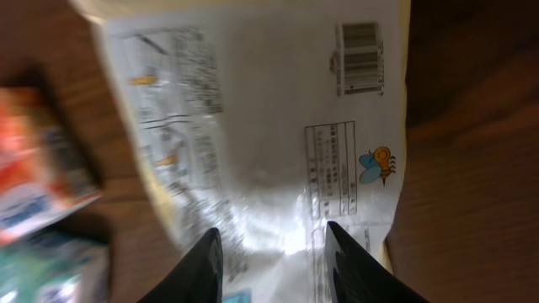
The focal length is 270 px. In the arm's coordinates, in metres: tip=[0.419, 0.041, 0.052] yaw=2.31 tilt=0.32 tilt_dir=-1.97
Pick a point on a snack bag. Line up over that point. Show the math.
Snack bag: at (47, 188)
Where the gripper would land: (275, 221)
Gap right in the image ≈ -0.122 m
Gap up in the image ≈ 0.007 m
Image right, in the arm's axes = (cos(yaw), sin(yaw)) = (cos(2.31), sin(2.31)) = (-0.674, 0.739)
Image up, in the arm's axes = (-sin(yaw), cos(yaw)) = (-0.739, -0.674)
Move = gap right × image right + gap up × image up = -0.122 × (-0.674, 0.739) + 0.007 × (-0.739, -0.674) = (0.077, -0.095) m
Target = tip + move = (0.419, 0.041) + (0.077, -0.095) = (0.496, -0.054) m
Length of the move = √(0.077² + (-0.095)²) = 0.122 m
Lined up to begin with (within 0.02 m)? 0.122 ≥ 0.02, so no
